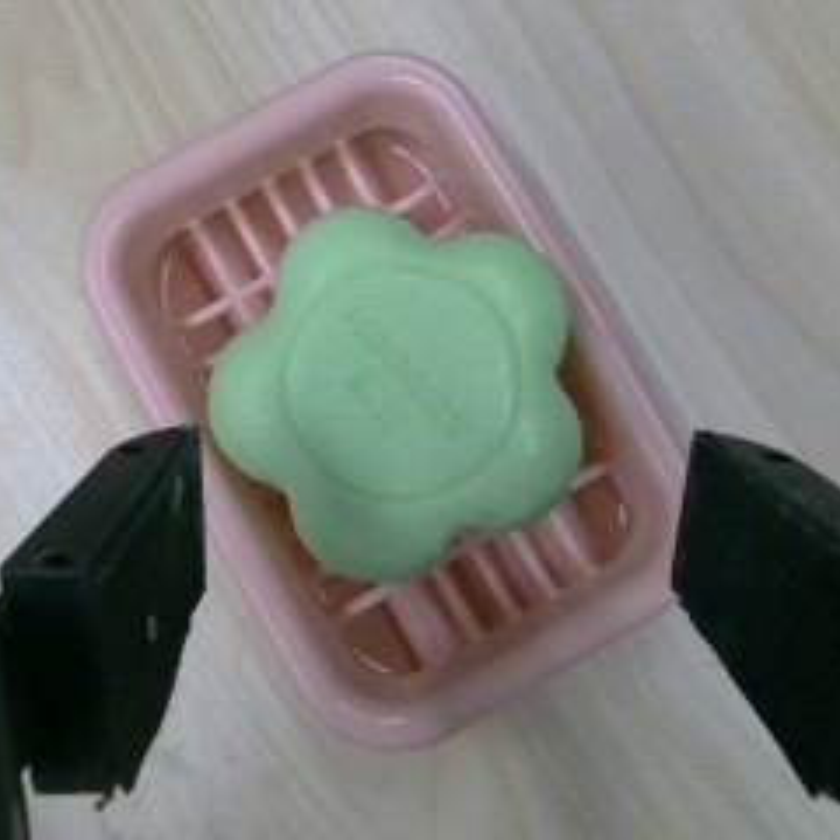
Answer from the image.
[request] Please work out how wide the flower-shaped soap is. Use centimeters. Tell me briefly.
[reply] In reality, the flower-shaped soap is 5.9 cm wide.
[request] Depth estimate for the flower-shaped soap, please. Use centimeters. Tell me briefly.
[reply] The distance from the camera to the flower-shaped soap is 12.2 cm.
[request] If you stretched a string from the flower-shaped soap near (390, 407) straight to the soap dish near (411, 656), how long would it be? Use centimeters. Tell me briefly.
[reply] Going straight from the flower-shaped soap near (390, 407) to the soap dish near (411, 656) covers 6.2 cm.
